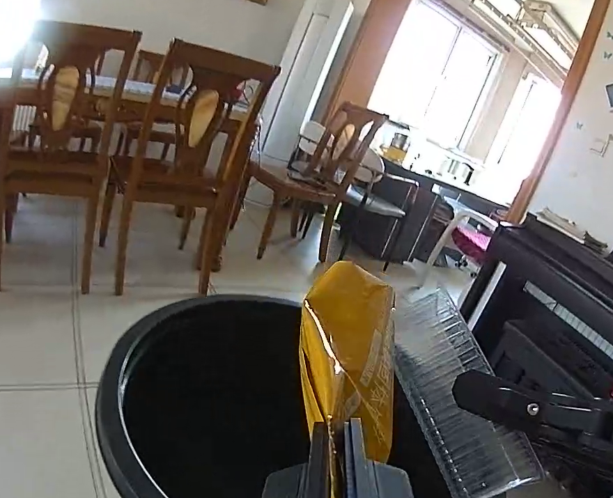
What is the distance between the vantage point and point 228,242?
8.214ft

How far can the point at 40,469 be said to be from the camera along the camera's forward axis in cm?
77.5

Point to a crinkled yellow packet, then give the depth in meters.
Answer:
(346, 351), 0.142 meters

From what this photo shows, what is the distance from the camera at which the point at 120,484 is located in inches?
6.47

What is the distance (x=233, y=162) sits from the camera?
1666mm

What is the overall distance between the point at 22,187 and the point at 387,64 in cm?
328.9

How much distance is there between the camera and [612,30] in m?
1.479

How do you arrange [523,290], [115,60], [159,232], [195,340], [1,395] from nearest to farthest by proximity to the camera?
[195,340] < [1,395] < [523,290] < [159,232] < [115,60]

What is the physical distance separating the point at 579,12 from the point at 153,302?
3495mm

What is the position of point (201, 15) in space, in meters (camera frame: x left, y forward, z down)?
(0.827, 2.951, -1.859)

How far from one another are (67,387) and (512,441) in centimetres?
122.3

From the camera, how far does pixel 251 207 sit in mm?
3186

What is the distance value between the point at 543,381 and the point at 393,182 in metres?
1.841

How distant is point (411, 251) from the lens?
308.5 cm

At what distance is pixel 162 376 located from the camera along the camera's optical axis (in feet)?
0.974

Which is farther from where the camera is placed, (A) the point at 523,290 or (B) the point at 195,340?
(A) the point at 523,290

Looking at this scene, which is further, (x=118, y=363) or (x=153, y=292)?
(x=153, y=292)

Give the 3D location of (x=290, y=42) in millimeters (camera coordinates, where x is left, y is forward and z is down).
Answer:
(142, 3078, -1624)
